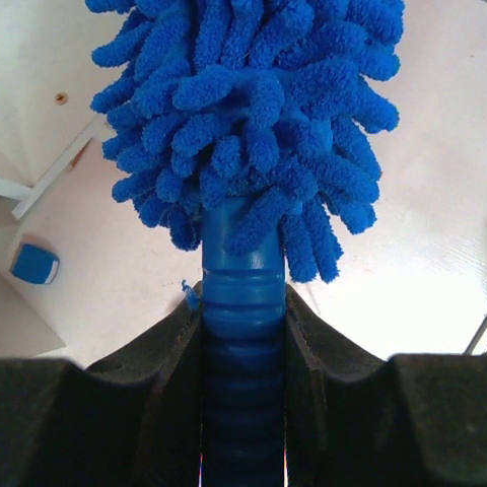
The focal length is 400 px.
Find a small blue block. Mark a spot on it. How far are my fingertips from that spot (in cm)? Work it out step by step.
Where the fingertips would meet: pixel (243, 291), depth ~ 14.9 cm
Small blue block: pixel (37, 264), depth ~ 48.3 cm
Forward = object depth - fingertip depth = 48.3 - 14.9 = 33.4 cm
Right of the fingertips ~ -25.5 cm
Down from the fingertips ~ 0.8 cm
Distance = sqrt(forward**2 + right**2 + down**2) = sqrt(33.4**2 + (-25.5)**2 + 0.8**2) = 42.0 cm
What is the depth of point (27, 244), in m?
0.505
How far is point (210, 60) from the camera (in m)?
0.101
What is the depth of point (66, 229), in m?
0.501
